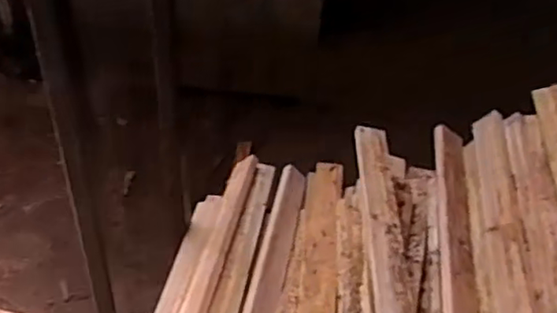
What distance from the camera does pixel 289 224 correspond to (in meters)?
1.29

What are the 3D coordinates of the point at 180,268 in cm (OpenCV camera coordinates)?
(-18.1, 20.5, 114.8)

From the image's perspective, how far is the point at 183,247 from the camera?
3.961 feet

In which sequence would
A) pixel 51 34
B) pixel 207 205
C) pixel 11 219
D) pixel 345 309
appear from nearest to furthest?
pixel 51 34 < pixel 345 309 < pixel 207 205 < pixel 11 219

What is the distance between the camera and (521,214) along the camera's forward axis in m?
1.06

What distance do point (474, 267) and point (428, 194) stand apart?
0.692 feet

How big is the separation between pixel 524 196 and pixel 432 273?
207mm

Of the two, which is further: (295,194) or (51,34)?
(295,194)

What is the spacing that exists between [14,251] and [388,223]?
135.0cm

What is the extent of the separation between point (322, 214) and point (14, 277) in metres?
1.14

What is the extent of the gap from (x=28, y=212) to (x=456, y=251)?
1.53 meters

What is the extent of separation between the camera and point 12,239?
198.1 cm

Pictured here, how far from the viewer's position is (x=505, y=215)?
3.451 feet

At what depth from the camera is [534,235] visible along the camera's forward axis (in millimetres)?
1011

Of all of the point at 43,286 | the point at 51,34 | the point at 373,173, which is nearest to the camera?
the point at 51,34

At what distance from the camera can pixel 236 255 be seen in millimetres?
1141

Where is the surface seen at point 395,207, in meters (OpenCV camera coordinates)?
(0.200, 0.088, 1.110)

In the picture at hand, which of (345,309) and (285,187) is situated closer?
(345,309)

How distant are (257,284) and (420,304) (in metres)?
0.27

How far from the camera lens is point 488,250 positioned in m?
1.03

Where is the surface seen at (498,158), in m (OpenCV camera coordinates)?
(0.394, 0.004, 1.171)

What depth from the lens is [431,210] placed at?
1.15 metres
